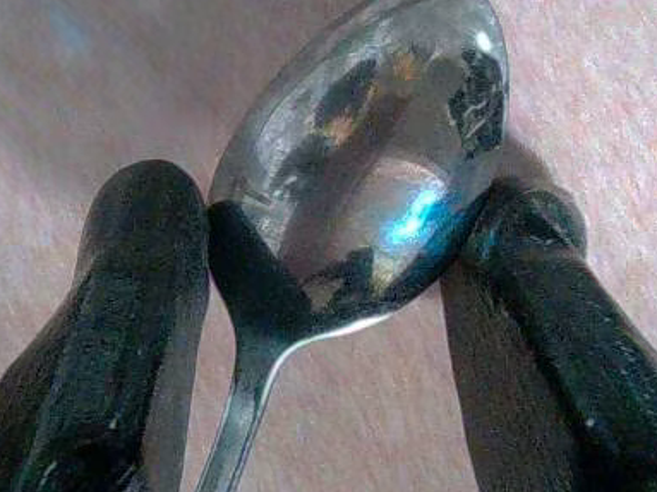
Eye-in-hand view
The range from the camera to the spoon at pixel (381,148) is 105 mm.
Checking pixel (628,93) against pixel (141,299), the one with less depth is pixel (141,299).
The direct distance between the spoon at pixel (381,148) and pixel (556,328) works out to 43 mm.
Pixel (570,410) has a depth from the camera of 65 mm.
In the real scene, pixel (141,299) and pixel (628,93) are separated by 82 mm, point to point.
